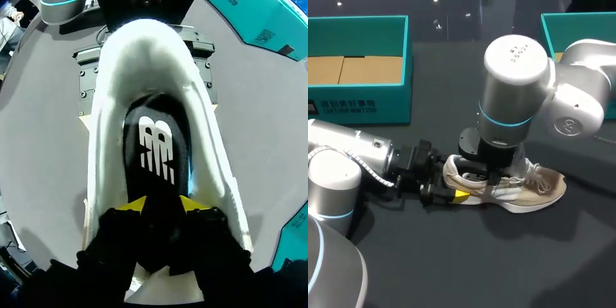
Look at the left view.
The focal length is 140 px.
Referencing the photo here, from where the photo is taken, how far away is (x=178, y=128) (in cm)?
10.9

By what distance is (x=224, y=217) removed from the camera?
0.068 meters

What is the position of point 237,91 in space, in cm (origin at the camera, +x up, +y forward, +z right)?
(9.1, 15.7, 12.1)

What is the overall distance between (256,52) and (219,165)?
0.285m

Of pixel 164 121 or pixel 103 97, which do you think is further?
pixel 164 121

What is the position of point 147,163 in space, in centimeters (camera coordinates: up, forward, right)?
(-0.8, 11.3, -0.5)

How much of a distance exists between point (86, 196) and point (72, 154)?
5.7cm

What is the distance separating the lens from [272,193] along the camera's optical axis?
15.8 centimetres

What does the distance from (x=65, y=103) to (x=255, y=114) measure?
281 mm

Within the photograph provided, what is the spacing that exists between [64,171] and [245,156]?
0.810 ft

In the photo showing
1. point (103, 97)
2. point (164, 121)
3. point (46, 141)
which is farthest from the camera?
point (46, 141)

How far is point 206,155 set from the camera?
75 mm

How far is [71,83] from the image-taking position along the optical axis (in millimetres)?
155

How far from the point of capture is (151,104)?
0.359 feet

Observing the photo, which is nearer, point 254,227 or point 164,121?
point 164,121

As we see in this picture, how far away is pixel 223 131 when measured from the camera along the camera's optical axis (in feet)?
0.516

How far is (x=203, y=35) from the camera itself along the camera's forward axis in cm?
8.2

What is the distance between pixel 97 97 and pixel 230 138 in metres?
0.160

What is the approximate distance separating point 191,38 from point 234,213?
0.137 metres

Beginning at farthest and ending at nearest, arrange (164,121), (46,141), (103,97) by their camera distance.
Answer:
(46,141) → (164,121) → (103,97)

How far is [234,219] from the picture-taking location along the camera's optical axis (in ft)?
0.201

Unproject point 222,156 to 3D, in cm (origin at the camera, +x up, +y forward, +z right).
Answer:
(-0.2, 6.9, 3.8)
